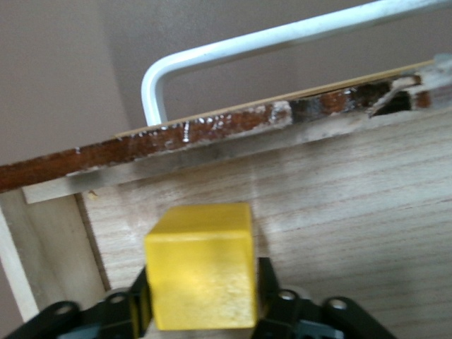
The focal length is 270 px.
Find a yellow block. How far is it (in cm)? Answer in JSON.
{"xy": [200, 252], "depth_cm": 12.2}
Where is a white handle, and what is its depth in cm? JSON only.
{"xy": [385, 10], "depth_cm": 11.5}
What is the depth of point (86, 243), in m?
0.173
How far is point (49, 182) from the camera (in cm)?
12.7
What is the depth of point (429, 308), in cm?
17.7
